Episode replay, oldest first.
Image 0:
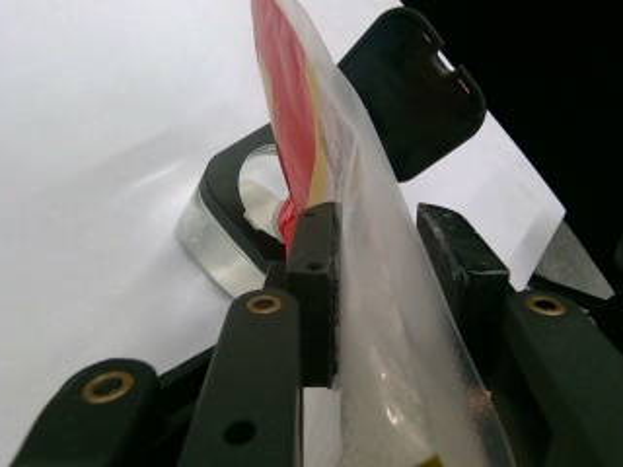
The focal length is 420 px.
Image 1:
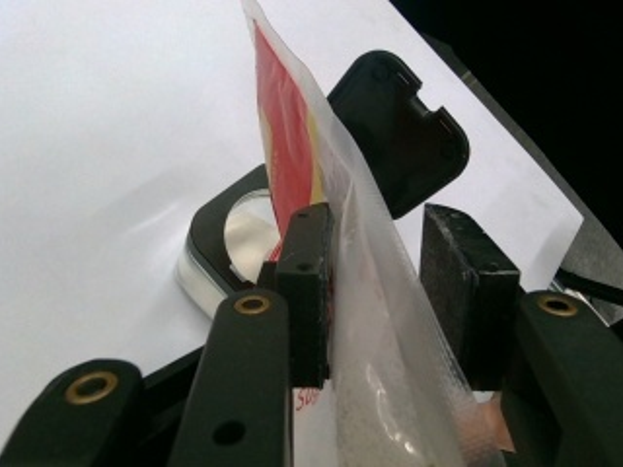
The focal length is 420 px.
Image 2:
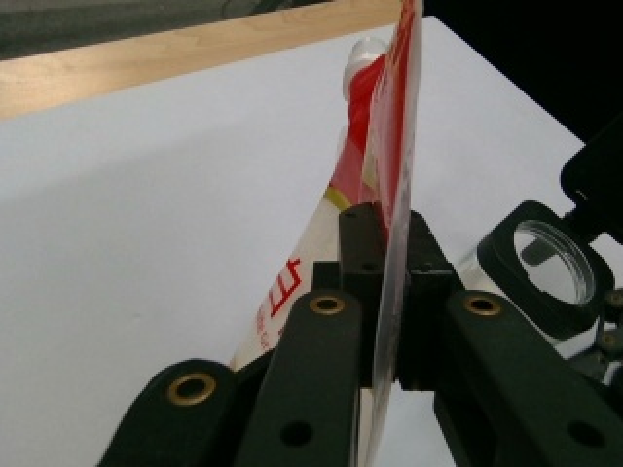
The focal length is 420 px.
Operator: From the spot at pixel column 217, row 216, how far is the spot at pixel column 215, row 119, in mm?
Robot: 92 millimetres
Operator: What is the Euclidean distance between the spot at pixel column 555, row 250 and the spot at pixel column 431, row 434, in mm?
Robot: 138 millimetres
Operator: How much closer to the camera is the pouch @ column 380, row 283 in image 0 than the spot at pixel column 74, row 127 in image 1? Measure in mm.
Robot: 198 millimetres
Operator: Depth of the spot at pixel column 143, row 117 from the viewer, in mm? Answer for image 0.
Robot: 283 millimetres
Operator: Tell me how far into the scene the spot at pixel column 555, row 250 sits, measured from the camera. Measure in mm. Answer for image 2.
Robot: 259 millimetres
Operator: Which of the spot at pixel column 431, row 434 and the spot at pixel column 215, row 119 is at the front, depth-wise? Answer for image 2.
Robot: the spot at pixel column 431, row 434
